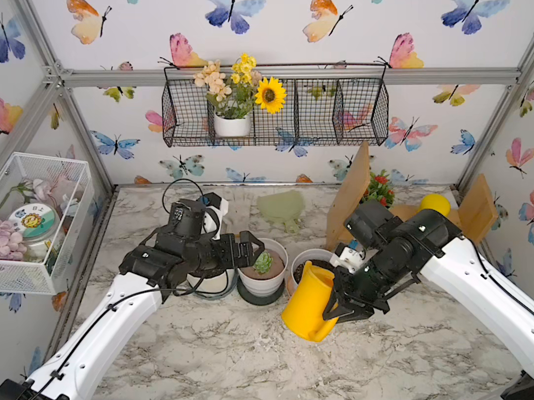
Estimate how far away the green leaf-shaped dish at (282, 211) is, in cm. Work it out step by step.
Physical size ≈ 13.2 cm
Edge pixels: (261, 211), (302, 211)
Size in the image = 302 - 261 = 41 px
Focal length ≈ 370 px
Depth = focal length × physical size / size in the image = 370 × 13.2 / 41 = 119.1 cm
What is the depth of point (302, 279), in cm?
72.8
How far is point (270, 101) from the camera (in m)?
0.832
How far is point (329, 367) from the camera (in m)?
0.864
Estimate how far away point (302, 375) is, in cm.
85.2
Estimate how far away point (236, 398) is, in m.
0.824
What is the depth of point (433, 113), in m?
1.048
